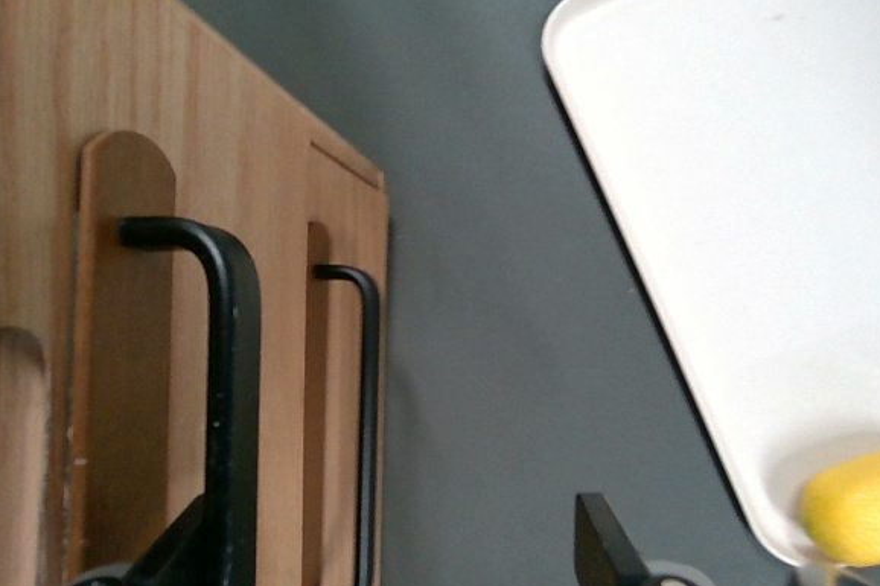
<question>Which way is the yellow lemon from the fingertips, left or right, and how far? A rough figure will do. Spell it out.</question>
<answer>Right: twenty-three centimetres</answer>
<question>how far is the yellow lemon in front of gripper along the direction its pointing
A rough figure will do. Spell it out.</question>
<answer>Fourteen centimetres</answer>
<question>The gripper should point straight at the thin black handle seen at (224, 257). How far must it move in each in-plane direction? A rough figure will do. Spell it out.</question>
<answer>Left: four centimetres, up: seven centimetres</answer>
